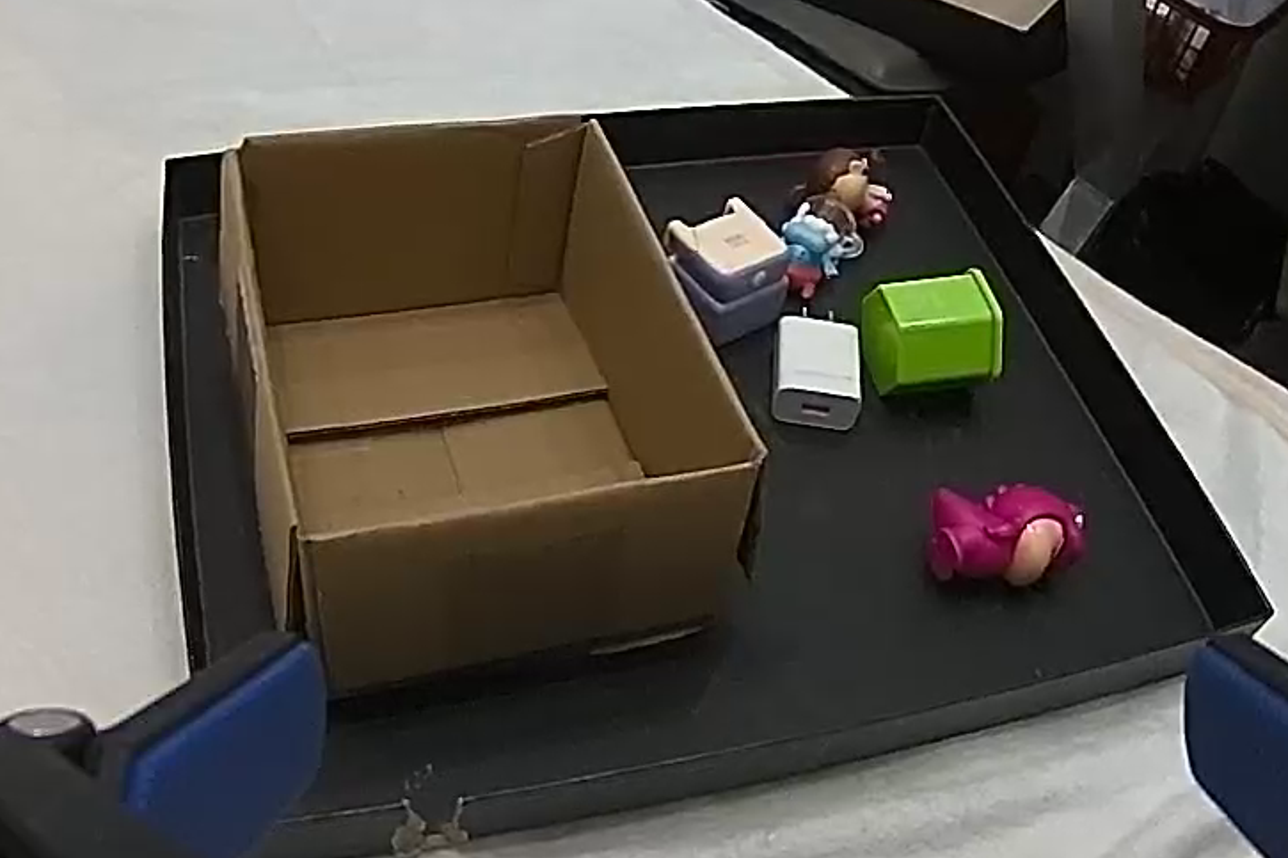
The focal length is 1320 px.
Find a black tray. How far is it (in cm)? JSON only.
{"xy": [1148, 631], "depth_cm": 53.4}
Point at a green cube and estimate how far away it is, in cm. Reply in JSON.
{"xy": [930, 333], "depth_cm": 57.4}
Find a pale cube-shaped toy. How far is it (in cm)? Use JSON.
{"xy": [725, 262], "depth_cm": 57.9}
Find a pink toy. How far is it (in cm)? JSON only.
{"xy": [1006, 537], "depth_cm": 52.1}
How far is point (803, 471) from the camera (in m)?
0.56
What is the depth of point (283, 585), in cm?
39.6
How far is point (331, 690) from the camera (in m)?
0.41
